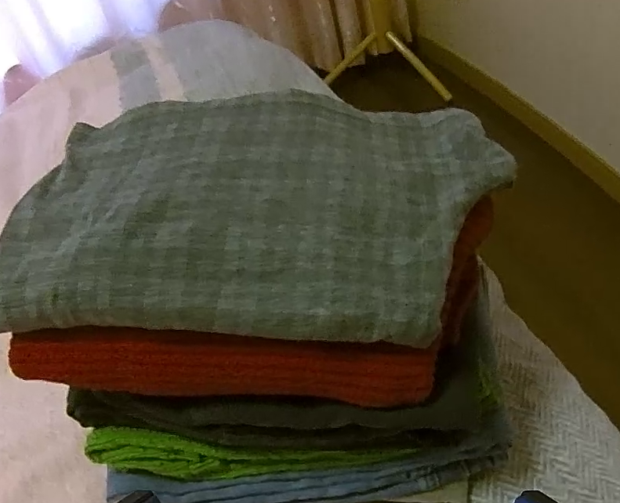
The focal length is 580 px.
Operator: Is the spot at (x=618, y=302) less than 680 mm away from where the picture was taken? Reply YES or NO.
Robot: NO.
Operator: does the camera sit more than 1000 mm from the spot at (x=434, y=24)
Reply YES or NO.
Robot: YES.
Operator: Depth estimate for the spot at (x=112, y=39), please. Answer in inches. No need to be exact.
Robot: 62 in.
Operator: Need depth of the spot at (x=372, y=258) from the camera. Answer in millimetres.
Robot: 286 mm.
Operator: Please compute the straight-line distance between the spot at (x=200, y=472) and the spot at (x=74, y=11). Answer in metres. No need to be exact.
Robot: 1.49 m.
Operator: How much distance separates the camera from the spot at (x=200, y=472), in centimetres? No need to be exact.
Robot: 38 cm.
